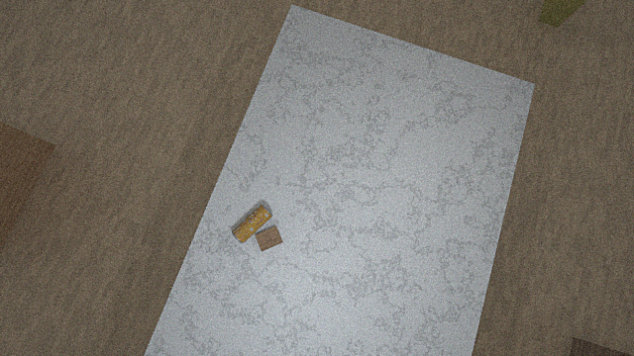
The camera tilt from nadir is 12°.
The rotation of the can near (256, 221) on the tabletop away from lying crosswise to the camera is 44°.
